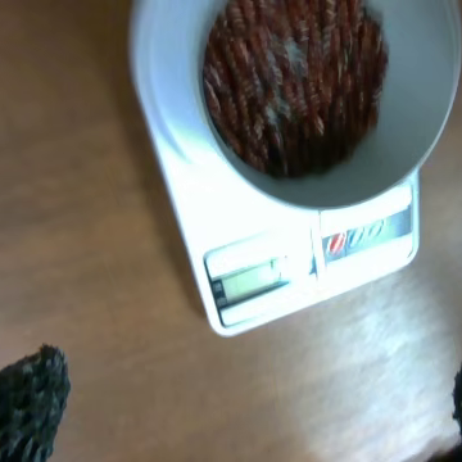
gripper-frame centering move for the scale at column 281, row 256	Right 8 mm, down 53 mm.
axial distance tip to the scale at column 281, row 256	151 mm.
